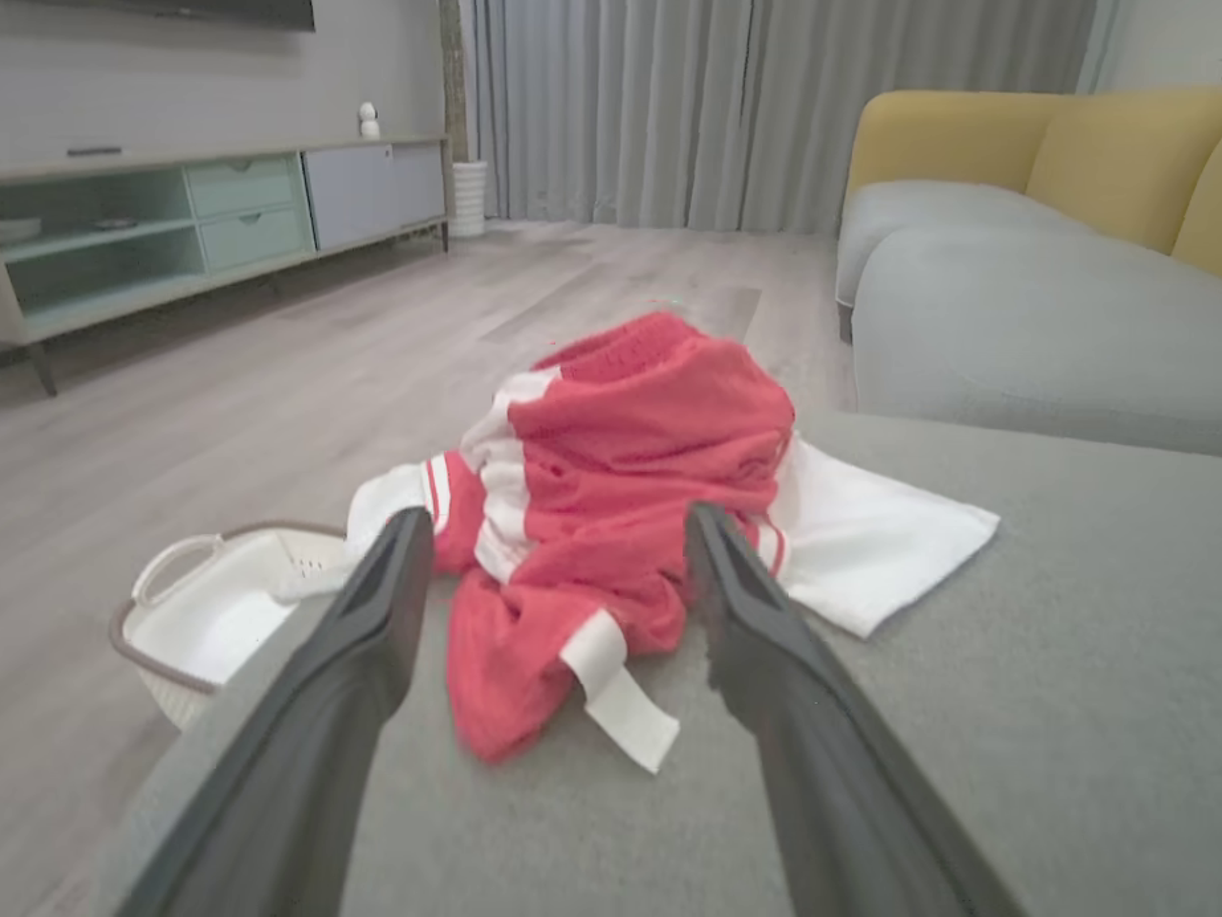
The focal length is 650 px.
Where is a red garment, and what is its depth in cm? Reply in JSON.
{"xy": [646, 422], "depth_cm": 30.5}
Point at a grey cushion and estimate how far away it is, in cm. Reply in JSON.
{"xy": [1059, 335], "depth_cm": 71.8}
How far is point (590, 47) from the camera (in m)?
3.555
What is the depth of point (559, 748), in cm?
24.4
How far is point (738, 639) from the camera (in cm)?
7.8
